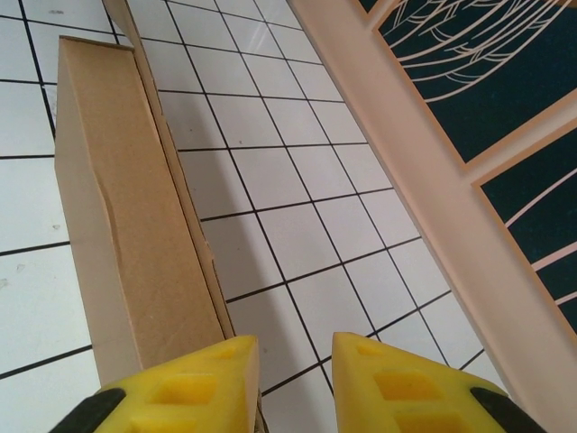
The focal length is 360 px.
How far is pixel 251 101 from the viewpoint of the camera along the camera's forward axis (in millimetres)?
563

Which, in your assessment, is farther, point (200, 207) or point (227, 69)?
point (227, 69)

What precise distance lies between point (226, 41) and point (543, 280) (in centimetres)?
62.6

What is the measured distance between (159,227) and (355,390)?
0.579 feet

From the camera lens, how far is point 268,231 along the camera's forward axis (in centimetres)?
45.6

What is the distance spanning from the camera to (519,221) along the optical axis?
0.53 m

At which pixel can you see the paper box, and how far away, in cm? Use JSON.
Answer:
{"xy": [127, 216], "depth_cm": 20.7}

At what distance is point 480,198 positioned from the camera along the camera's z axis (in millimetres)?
565

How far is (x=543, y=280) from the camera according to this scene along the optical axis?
1.689 feet

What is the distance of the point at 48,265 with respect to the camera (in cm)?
31.5

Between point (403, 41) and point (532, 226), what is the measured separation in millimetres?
378

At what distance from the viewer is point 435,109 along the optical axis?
1.981ft

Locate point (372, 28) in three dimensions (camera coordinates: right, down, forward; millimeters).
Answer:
(161, -366, 674)

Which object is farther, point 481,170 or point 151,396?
point 481,170

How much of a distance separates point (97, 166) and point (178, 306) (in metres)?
0.10

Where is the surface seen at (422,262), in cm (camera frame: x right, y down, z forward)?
(21.9, 7.0, 58.0)

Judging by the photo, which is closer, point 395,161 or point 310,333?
point 310,333

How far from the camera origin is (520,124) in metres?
0.51
